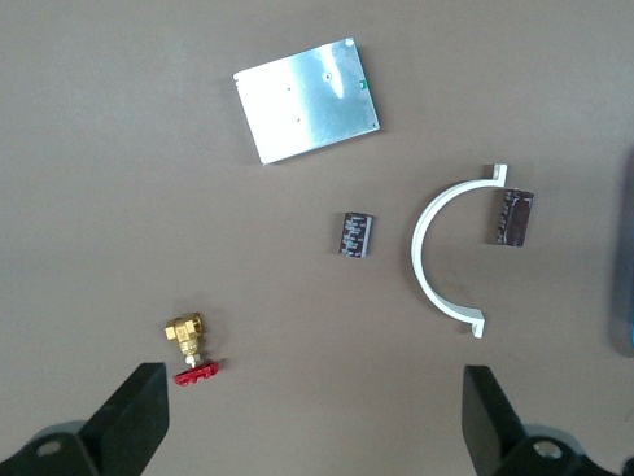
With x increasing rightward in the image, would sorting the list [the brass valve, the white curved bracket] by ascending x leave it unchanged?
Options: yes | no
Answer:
yes
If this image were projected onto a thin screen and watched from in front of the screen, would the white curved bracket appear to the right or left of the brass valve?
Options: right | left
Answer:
right
